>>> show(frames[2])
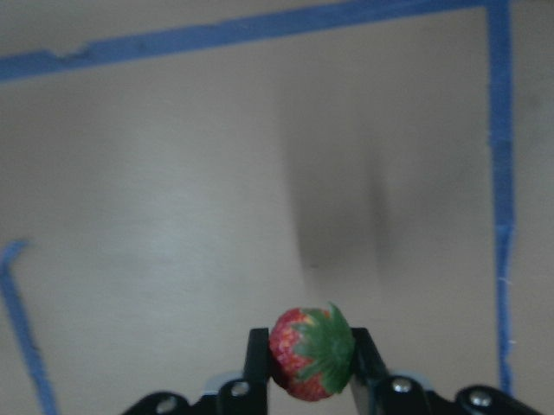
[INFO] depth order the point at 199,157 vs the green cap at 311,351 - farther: The point at 199,157
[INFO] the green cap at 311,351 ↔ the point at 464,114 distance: 129 millimeters
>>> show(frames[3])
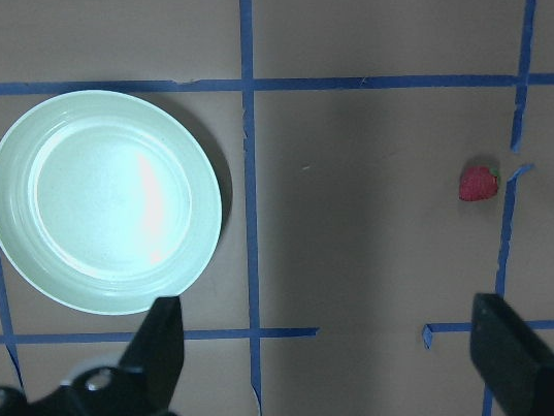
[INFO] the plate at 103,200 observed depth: 440 millimeters
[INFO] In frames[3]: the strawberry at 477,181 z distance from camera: 411 millimeters
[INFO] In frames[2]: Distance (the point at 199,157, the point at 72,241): 82 millimeters
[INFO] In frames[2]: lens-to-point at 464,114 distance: 187 millimeters
